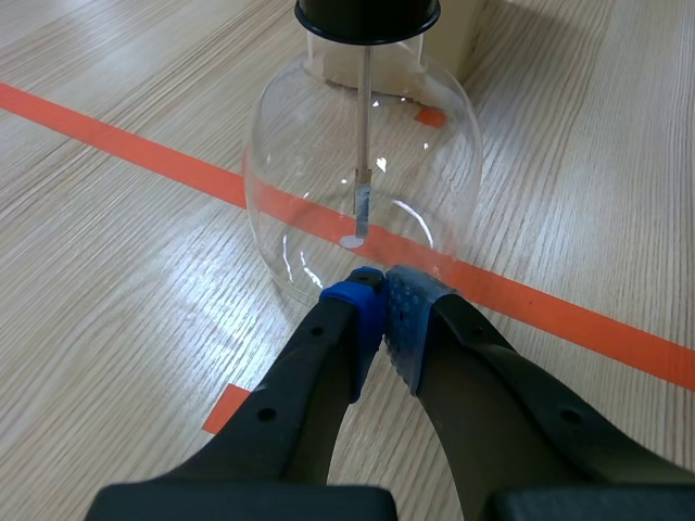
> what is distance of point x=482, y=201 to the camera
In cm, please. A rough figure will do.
approx. 23 cm
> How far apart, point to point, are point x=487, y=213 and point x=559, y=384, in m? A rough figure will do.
approx. 0.15 m
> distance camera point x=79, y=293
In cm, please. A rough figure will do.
approx. 19 cm
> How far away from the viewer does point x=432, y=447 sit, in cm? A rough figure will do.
approx. 16 cm
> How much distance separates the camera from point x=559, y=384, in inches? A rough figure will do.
approx. 3 in
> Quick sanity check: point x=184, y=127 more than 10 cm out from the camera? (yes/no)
yes
